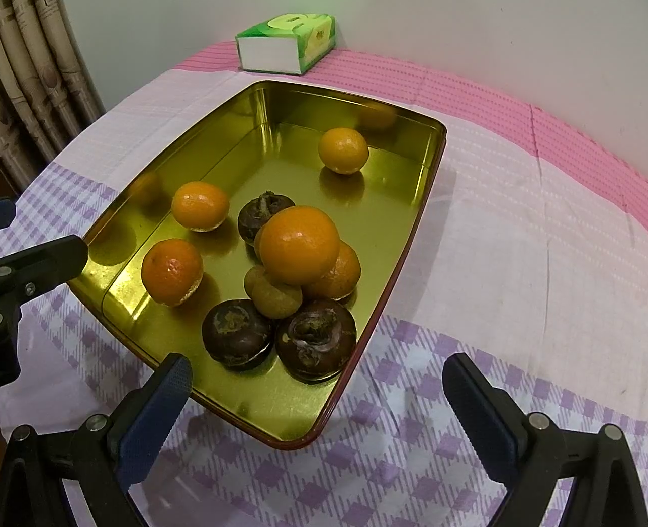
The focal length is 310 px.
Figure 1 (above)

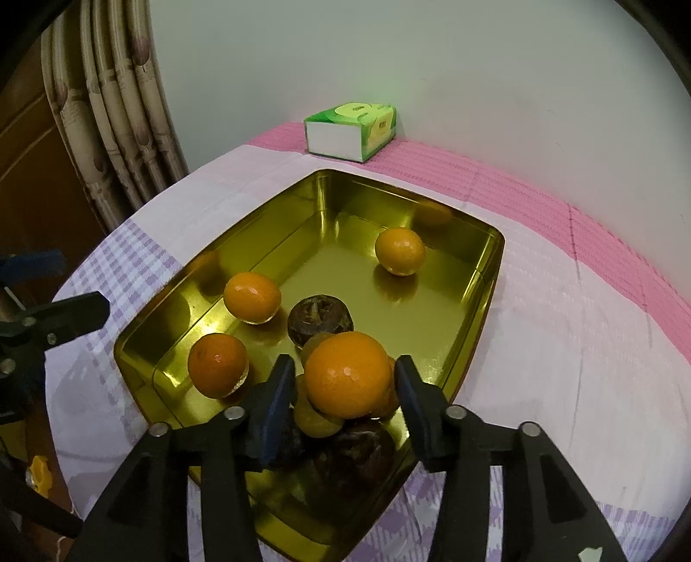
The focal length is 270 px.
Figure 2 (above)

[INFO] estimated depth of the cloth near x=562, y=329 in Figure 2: 17.1 centimetres
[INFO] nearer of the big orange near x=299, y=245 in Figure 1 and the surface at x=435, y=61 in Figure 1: the big orange near x=299, y=245 in Figure 1
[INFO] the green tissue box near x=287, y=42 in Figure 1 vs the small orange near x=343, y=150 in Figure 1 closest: the small orange
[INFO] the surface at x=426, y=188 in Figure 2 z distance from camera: 29.8 centimetres
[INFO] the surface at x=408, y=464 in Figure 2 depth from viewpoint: 9.3 centimetres
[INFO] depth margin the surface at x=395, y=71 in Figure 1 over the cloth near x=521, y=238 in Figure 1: 15.4 centimetres
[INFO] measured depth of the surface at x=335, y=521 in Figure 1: 11.6 centimetres
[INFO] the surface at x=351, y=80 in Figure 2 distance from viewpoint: 35.9 centimetres
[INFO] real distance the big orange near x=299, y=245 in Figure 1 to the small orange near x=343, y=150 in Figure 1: 11.7 centimetres
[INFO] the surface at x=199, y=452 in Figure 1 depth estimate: 13.5 centimetres
